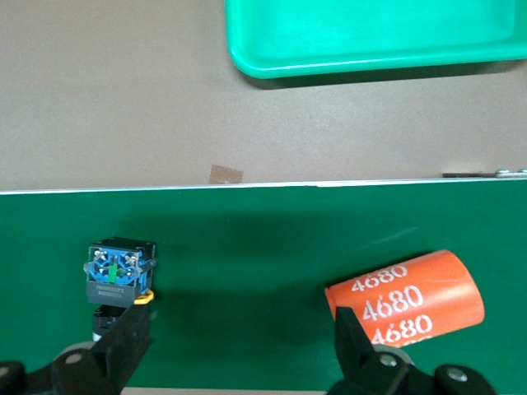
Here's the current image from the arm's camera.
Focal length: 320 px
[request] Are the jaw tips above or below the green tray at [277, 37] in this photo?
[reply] below
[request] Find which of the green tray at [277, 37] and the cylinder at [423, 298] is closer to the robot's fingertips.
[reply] the cylinder
